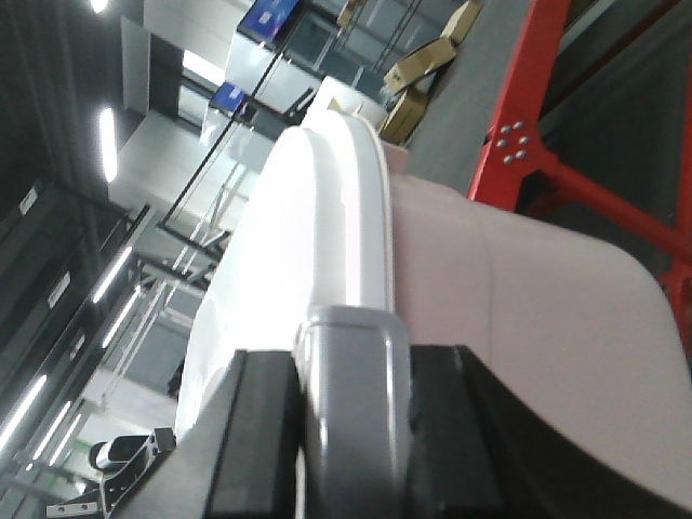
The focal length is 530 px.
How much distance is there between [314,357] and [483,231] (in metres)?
0.10

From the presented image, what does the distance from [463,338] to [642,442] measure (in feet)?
0.32

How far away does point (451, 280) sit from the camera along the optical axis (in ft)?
0.52

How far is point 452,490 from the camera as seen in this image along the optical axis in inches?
2.85

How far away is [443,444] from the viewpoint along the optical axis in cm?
8.1

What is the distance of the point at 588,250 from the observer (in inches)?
8.98

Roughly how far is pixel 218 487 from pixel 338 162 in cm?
12.4

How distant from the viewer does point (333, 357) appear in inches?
4.09

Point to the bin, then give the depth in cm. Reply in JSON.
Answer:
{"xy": [541, 325], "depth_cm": 17.4}

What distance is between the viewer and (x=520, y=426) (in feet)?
0.27

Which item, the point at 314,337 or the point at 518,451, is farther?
the point at 314,337

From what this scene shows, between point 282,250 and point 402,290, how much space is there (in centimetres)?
7.1

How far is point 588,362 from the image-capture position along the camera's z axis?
0.611 feet

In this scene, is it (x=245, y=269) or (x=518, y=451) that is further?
(x=245, y=269)

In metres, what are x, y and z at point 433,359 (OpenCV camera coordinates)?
(0.017, 0.023, 0.103)

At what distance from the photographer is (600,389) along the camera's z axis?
18.9 centimetres

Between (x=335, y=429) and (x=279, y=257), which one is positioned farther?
(x=279, y=257)

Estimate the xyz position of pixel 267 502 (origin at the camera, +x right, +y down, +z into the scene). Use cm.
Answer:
(-1.0, 3.5, 7.2)
